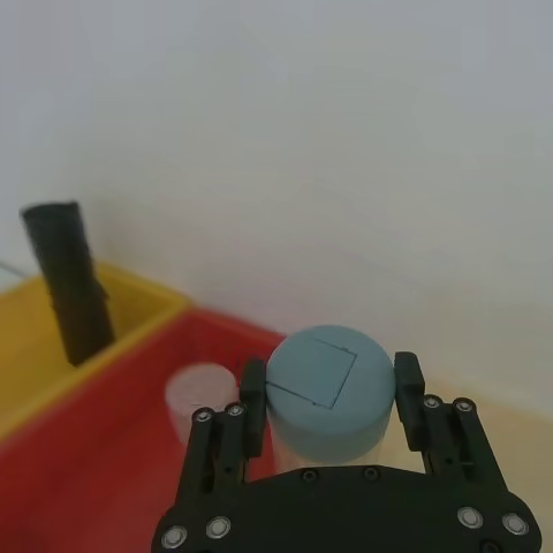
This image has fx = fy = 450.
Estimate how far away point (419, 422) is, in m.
0.146
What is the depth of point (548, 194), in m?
0.244
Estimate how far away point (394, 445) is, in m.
0.356
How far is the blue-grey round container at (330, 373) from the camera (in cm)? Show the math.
Real span ≈ 4.4 cm
Opposite edges: (267, 395), (393, 395)
Span in pixels = 393 − 267 = 126 px
Distance from the camera = focal length × real span ÷ span in pixels = 450 × 4.4 ÷ 126 = 15.7 cm
